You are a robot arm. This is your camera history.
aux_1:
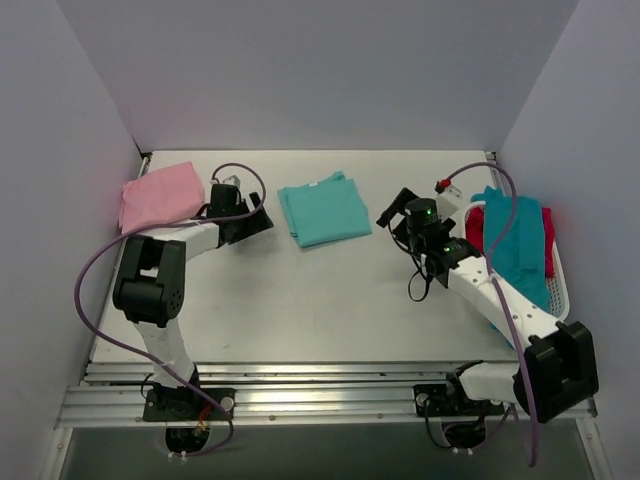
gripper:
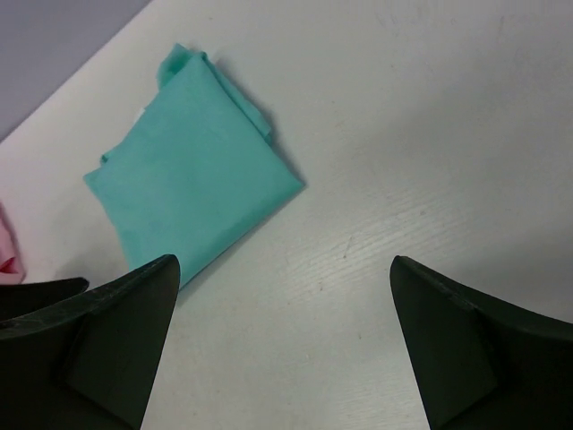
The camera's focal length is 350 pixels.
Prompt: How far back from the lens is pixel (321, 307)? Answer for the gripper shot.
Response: 31.6 cm.

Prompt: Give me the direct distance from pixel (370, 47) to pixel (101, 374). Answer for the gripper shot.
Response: 32.2 cm.

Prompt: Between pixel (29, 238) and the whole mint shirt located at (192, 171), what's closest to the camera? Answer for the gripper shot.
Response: The whole mint shirt located at (192, 171).

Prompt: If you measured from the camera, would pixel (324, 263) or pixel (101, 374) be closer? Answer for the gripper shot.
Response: Pixel (101, 374).

